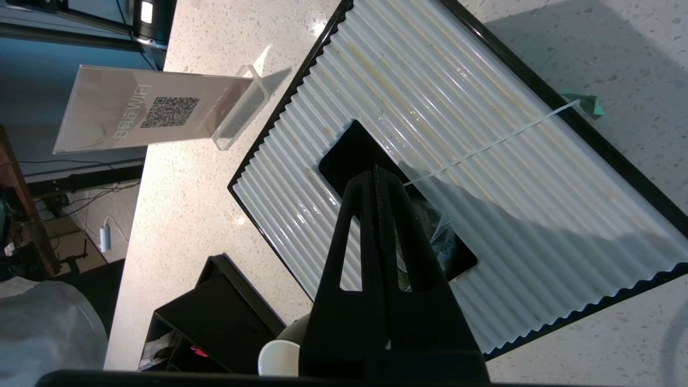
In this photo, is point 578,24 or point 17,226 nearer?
point 578,24

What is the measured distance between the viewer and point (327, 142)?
143mm

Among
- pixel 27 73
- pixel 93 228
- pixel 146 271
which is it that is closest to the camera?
pixel 146 271

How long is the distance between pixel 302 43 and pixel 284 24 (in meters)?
0.027

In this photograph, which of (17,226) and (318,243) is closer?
(318,243)

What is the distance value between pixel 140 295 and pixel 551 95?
690 millimetres

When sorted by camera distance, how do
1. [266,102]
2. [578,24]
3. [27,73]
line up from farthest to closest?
[27,73] > [266,102] > [578,24]

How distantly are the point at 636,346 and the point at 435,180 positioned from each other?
22.7 centimetres

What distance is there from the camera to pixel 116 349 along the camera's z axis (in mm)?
733

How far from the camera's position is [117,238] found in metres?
2.239

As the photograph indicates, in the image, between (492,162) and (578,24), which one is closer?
(492,162)

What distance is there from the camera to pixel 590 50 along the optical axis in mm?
207

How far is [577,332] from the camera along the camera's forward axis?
9.81 inches

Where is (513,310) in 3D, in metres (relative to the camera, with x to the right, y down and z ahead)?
(0.057, 0.040, 0.117)

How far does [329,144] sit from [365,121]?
0.064 feet

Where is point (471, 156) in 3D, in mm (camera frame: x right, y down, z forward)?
(42, -13, 114)

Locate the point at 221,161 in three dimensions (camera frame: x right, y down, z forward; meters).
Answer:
(-0.148, -0.040, 0.410)

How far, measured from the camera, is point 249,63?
34.9 centimetres

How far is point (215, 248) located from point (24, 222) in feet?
2.980

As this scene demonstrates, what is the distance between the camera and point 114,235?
2255 mm

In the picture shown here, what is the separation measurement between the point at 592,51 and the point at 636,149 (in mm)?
65

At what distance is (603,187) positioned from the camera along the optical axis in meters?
0.096

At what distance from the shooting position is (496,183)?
0.111m
